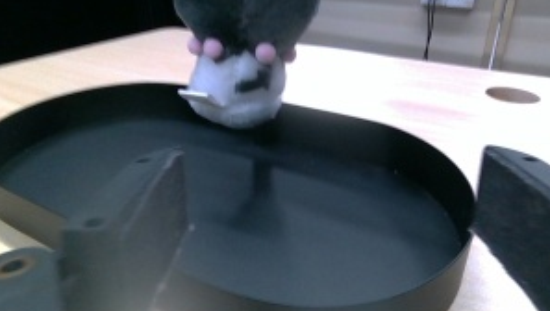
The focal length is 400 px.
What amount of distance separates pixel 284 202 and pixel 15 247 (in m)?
0.136

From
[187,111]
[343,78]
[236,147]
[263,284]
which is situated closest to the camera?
[263,284]

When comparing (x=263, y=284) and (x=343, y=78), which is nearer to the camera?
(x=263, y=284)

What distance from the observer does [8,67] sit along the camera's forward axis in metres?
0.501

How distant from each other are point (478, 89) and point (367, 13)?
3.773ft

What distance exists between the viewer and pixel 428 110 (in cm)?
35.8

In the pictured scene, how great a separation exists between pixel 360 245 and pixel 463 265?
5.1cm

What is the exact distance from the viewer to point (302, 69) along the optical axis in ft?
1.587

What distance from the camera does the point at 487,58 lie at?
1265 millimetres

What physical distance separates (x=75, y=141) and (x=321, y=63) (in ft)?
1.001

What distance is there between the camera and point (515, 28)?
46.65 inches

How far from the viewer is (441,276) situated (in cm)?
14.0

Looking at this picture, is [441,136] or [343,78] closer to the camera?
[441,136]

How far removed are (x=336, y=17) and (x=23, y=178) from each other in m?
1.429

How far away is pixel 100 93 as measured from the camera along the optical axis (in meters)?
0.322

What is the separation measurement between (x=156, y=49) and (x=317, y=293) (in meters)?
0.488

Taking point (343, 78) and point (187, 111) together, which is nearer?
point (187, 111)

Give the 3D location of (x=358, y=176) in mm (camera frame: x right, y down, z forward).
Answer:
(52, 13, 248)

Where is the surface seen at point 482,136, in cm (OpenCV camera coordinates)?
(16.2, -1.5, 30.6)

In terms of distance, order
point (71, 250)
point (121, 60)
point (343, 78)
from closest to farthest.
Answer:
1. point (71, 250)
2. point (343, 78)
3. point (121, 60)

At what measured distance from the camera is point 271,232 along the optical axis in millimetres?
207

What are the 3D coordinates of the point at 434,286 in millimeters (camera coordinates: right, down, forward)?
(56, 46, 140)

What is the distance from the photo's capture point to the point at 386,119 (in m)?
0.342
